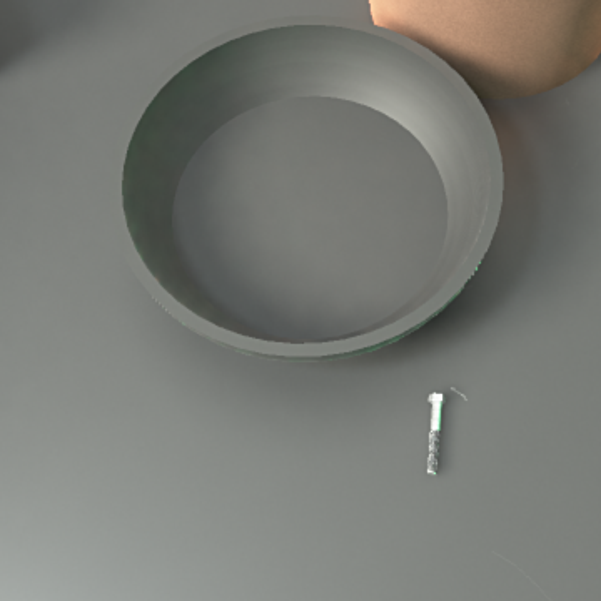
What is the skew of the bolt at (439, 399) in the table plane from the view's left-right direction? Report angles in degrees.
83 degrees
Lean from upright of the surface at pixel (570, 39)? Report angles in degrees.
1 degree
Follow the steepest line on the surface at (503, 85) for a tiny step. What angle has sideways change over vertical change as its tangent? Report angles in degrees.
1 degree
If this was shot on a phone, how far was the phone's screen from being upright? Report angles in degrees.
66 degrees
